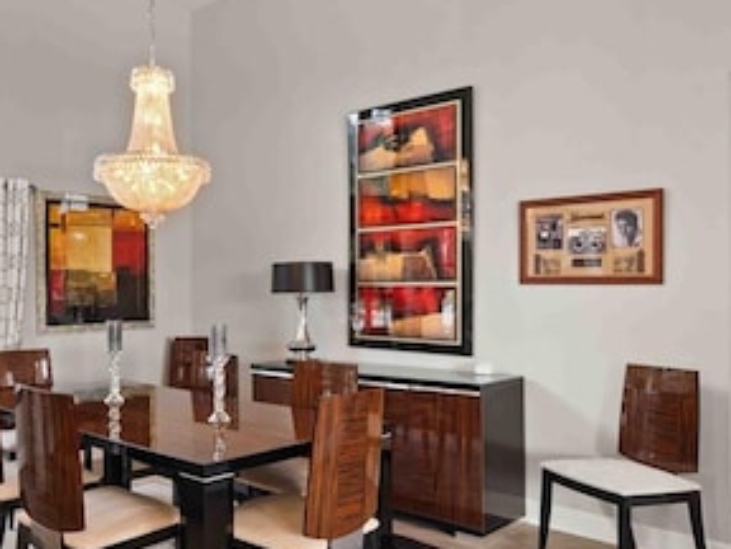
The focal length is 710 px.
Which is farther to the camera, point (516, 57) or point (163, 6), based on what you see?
point (163, 6)

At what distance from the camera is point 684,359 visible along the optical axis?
3.93 metres

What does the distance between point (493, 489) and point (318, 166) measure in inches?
102

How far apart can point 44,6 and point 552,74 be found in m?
3.59

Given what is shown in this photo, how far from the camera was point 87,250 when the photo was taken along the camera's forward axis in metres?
5.30

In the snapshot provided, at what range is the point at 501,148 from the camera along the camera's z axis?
4.55m

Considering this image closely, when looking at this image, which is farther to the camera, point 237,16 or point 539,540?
point 237,16

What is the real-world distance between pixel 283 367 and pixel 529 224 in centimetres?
184

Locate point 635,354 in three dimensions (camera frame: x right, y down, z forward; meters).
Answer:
(1.36, 0.44, 4.07)

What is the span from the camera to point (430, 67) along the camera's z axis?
4.84m

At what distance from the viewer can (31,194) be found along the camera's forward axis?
487 centimetres

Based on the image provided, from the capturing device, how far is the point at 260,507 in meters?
2.65

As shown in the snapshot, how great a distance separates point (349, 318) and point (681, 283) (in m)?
2.05

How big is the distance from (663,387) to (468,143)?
1789 millimetres

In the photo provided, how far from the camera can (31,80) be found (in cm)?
499

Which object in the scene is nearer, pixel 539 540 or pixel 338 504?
pixel 338 504

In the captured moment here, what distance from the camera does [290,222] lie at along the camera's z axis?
5511 millimetres

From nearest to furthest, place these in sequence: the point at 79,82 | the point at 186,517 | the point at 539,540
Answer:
the point at 186,517
the point at 539,540
the point at 79,82

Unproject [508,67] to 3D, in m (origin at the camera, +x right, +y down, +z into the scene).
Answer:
(0.78, -1.18, 4.54)

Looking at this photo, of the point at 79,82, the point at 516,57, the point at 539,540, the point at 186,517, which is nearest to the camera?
the point at 186,517

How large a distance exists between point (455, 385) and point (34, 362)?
2552 millimetres

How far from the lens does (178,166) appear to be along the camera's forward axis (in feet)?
10.4

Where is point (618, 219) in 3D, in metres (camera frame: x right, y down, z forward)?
(1.27, -0.26, 4.14)
